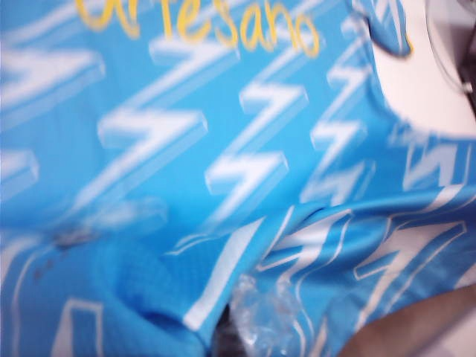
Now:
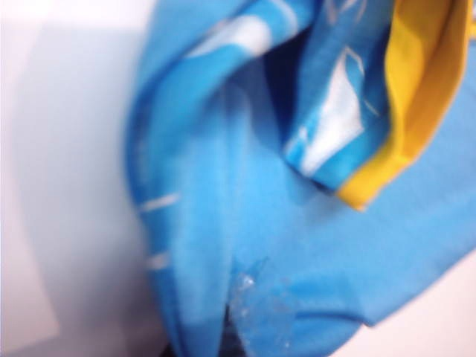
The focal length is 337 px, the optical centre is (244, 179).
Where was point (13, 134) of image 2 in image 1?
out of view
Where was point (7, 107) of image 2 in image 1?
out of view
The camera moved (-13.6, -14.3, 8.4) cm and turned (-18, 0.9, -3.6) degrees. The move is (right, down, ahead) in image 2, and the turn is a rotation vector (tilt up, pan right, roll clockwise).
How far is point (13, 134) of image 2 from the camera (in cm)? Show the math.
In image 1: out of view, so can't triangulate
Estimated depth ~ 10.4 cm
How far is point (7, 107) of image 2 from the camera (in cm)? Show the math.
In image 1: out of view, so can't triangulate
Estimated depth ~ 10.2 cm
